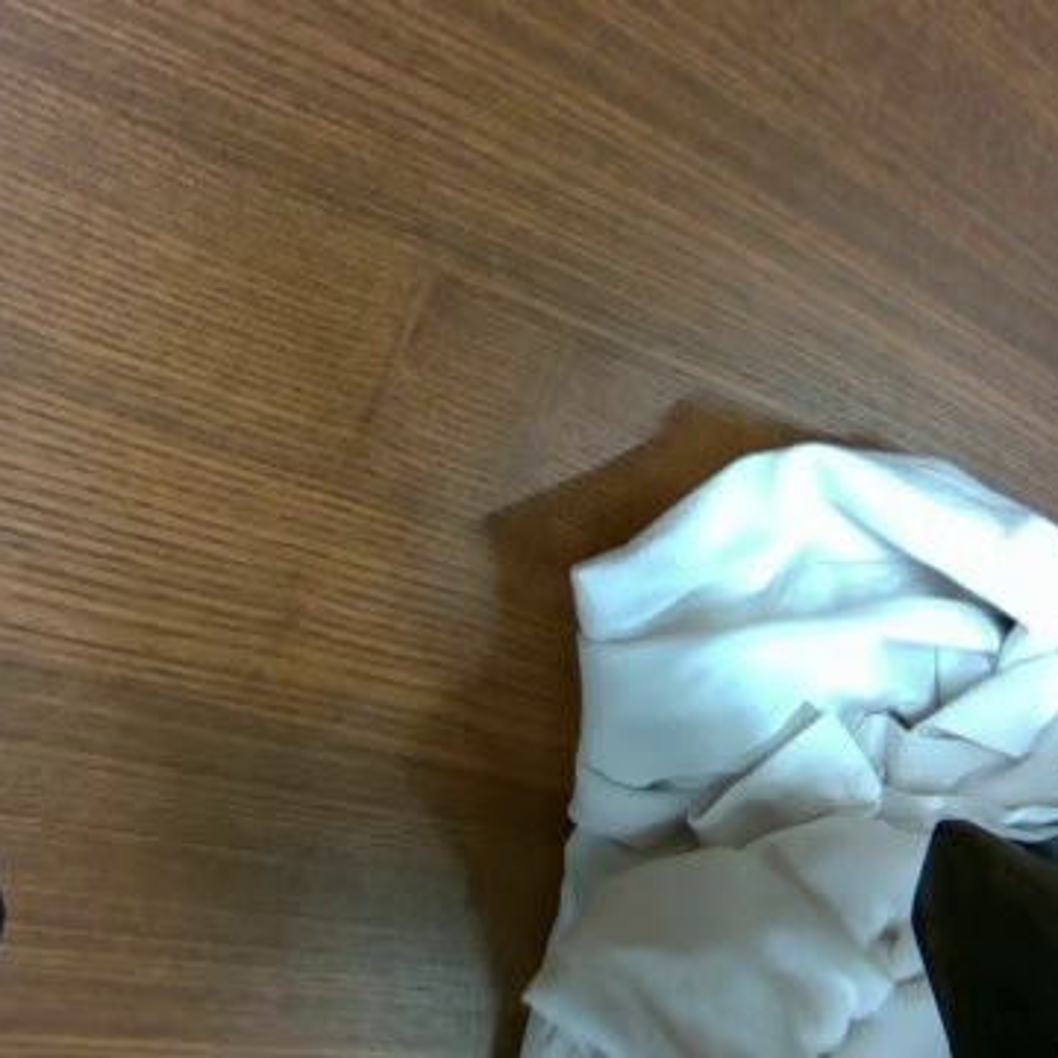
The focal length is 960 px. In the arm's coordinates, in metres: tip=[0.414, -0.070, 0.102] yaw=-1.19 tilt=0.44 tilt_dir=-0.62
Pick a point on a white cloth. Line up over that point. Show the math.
White cloth: at (871, 671)
Where the gripper would land: (259, 580)
Gap right in the image ≈ 0.136 m
Gap up in the image ≈ -0.025 m
Image right, in the arm's axes = (cos(yaw), sin(yaw)) = (cos(-1.19), sin(-1.19)) = (0.372, -0.928)
Image up, in the arm's axes = (-sin(yaw), cos(yaw)) = (0.928, 0.372)
Move = gap right × image right + gap up × image up = 0.136 × (0.372, -0.928) + (-0.025) × (0.928, 0.372) = (0.027, -0.136) m
Target = tip + move = (0.414, -0.070) + (0.027, -0.136) = (0.441, -0.206) m
Length of the move = √(0.027² + (-0.136)²) = 0.139 m
Lined up already (within 0.02 m)? 0.139 ≥ 0.02, so no
